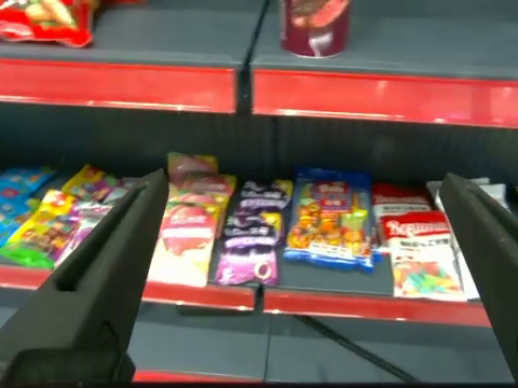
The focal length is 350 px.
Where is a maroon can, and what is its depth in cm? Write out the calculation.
Position in the image: (315, 19)
Edge pixels: (281, 29), (348, 29)
Span in the image = 348 - 281 = 67 px
True span ≈ 6.2 cm
Depth = focal length × true span / span in the image = 350 × 6.2 / 67 = 32.4 cm
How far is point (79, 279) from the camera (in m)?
0.08
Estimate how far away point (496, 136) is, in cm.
69.9
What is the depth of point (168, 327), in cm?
95.6
